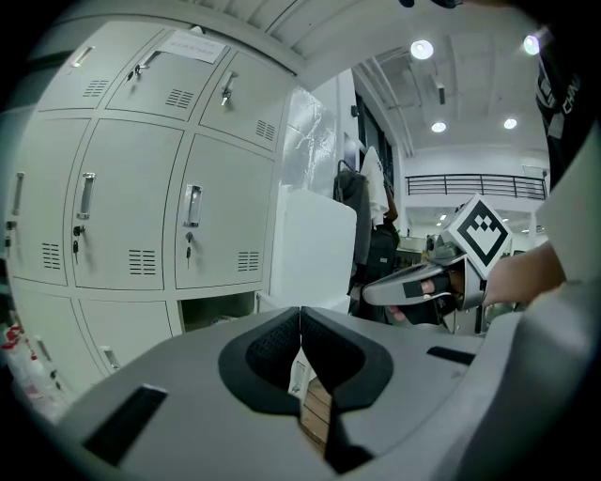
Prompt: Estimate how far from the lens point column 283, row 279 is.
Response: 48.8 cm

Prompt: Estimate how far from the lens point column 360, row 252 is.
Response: 99.9 cm

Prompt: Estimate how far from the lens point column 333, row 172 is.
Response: 85.5 cm

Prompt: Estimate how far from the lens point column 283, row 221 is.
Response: 47.2 cm

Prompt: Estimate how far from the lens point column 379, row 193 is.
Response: 105.3 cm

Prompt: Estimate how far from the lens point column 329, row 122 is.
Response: 79.2 cm

